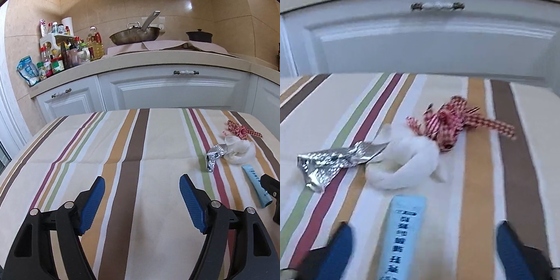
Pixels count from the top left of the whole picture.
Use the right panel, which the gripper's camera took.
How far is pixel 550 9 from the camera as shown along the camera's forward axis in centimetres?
48.9

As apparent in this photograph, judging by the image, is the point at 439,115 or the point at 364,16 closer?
the point at 439,115

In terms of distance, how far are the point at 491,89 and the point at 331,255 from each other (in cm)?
29.5

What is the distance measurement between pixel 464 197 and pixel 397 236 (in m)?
0.061

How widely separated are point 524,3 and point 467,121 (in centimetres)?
44.7

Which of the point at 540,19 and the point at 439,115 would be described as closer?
the point at 439,115

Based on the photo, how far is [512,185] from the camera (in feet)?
0.605

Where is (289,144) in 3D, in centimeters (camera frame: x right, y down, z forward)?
(-14.2, 0.2, 24.3)

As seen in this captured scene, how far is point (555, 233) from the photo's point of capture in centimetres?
14.5

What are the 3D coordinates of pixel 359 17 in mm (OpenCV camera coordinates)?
(-144, -296, 533)

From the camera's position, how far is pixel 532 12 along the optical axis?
1.648ft

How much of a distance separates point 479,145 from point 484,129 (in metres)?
0.028

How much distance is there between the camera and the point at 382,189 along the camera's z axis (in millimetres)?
187

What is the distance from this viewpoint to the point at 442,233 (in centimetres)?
15.4

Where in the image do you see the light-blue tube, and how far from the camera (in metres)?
(399,252), 0.132 metres

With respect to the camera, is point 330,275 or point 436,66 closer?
point 330,275

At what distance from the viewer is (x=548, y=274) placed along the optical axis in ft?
0.221

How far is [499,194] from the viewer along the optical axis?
0.582ft
